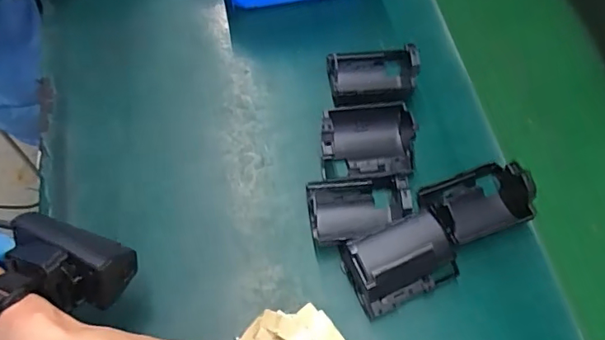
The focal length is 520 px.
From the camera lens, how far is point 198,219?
38.2cm

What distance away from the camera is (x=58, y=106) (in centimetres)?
43.3

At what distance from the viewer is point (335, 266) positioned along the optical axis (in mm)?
367

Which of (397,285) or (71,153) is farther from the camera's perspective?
(71,153)

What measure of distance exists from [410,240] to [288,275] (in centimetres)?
9.0

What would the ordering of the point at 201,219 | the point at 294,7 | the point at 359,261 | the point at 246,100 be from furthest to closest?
the point at 294,7
the point at 246,100
the point at 201,219
the point at 359,261

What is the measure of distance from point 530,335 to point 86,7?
46.0 centimetres

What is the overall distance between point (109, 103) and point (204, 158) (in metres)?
0.100

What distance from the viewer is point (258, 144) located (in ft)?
1.361

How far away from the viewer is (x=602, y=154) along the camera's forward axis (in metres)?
0.454

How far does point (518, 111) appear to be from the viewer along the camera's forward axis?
472 mm

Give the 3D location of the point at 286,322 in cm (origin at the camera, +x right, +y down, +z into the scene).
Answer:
(-1.1, 10.1, 34.2)

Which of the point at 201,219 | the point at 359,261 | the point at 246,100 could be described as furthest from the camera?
the point at 246,100

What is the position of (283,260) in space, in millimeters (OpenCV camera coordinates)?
(-14, 65, 370)

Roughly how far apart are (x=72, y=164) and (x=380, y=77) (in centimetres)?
26.0

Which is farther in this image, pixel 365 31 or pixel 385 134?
pixel 365 31

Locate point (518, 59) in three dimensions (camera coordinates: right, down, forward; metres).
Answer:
(0.204, -0.104, 0.486)

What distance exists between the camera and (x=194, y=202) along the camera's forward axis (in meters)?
0.388

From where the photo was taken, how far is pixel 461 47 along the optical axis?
1.643ft

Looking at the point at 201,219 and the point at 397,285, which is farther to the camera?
the point at 201,219

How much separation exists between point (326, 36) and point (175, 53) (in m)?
0.137

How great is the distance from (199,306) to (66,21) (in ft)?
0.950

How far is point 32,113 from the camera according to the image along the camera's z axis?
685 mm
